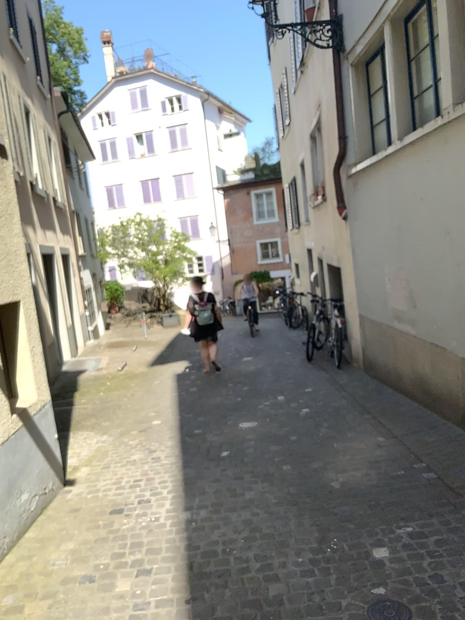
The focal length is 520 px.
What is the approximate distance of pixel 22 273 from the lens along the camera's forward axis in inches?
151

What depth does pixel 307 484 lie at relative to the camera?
143 inches

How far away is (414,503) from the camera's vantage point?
3.18 metres

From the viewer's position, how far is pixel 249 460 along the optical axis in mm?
4246

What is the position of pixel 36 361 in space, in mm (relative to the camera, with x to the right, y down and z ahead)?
(-1562, 417, 4125)

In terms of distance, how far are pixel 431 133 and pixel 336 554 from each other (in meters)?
3.30

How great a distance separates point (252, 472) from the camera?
3.97 m

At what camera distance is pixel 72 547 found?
309 centimetres

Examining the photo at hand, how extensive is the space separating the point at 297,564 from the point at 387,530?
0.58 meters

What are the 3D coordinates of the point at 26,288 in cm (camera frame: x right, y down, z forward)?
(-155, -15, 391)

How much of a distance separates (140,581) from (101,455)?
7.26 ft

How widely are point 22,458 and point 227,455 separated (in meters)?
1.68

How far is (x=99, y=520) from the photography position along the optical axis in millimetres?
3414

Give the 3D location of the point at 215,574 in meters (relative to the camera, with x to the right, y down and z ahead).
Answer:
(-0.09, 1.36, 2.66)

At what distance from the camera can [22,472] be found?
11.3 ft

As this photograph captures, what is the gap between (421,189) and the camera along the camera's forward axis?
4484 mm

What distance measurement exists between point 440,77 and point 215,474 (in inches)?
140
